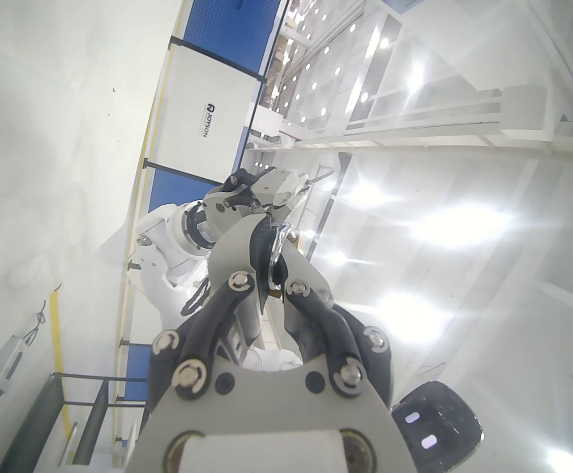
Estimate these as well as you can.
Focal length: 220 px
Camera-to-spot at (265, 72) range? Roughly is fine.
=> Somewhere near 2.6 meters.
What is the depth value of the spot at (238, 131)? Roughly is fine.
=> 2.8 meters from the camera.
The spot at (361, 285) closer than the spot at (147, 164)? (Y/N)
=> N
